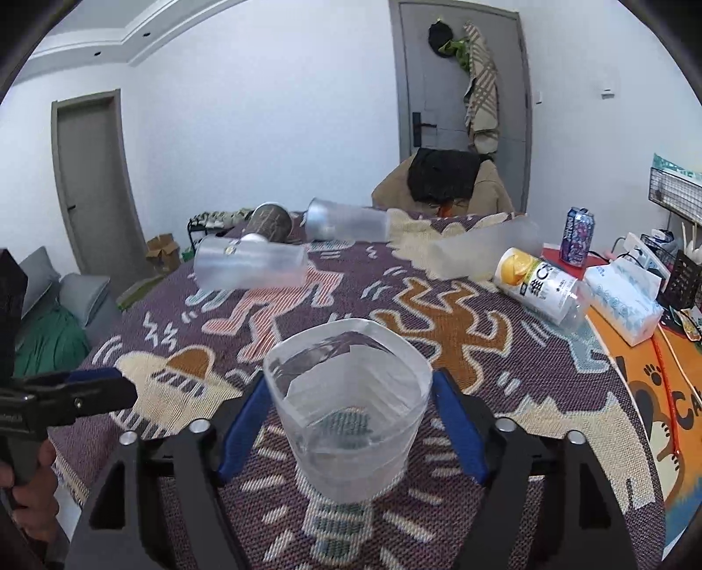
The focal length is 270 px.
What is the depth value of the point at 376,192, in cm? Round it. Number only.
108
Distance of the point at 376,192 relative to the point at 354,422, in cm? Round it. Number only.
105
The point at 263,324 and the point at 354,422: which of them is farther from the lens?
point at 263,324
